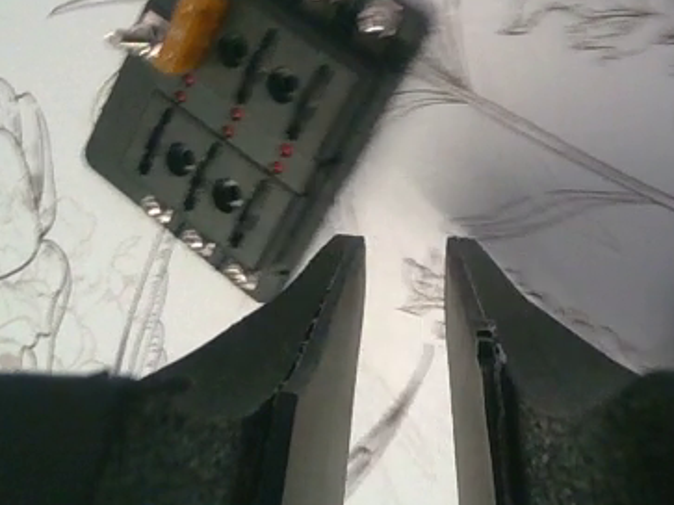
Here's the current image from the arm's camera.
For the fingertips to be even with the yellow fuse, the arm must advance 4.5cm.
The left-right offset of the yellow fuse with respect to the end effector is 4.1cm left.
